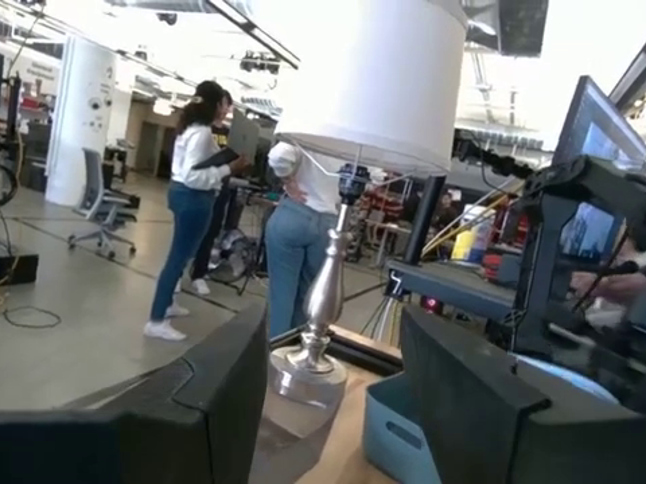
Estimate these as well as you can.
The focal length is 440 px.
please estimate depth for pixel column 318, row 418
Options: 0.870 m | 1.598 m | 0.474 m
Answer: 0.474 m
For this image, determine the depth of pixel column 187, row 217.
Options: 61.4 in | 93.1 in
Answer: 93.1 in
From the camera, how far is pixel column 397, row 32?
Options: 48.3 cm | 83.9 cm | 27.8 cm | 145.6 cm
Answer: 48.3 cm
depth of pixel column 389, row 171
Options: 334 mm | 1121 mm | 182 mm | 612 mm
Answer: 612 mm
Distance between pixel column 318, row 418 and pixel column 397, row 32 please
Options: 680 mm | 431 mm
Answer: 431 mm
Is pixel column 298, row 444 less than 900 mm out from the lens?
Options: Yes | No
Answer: Yes
